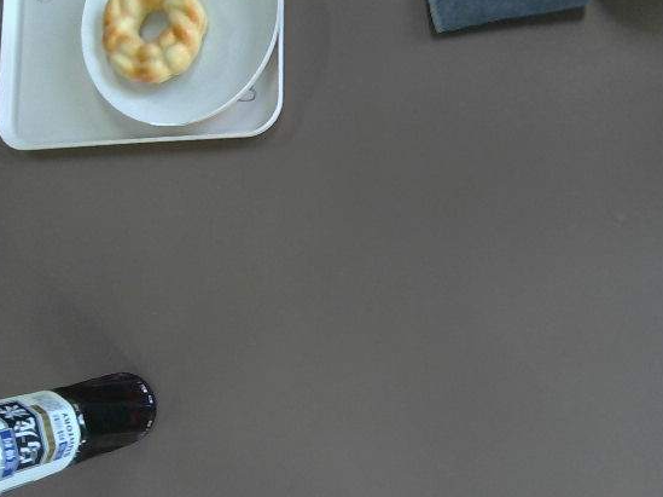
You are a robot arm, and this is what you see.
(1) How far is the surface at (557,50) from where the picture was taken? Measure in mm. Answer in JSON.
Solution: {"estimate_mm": 444}
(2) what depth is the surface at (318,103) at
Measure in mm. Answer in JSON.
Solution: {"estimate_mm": 497}
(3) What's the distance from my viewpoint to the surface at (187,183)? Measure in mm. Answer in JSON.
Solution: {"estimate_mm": 528}
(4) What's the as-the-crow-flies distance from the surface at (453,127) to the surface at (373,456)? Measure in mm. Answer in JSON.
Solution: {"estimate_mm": 281}
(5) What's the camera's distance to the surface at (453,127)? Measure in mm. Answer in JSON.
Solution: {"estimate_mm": 463}
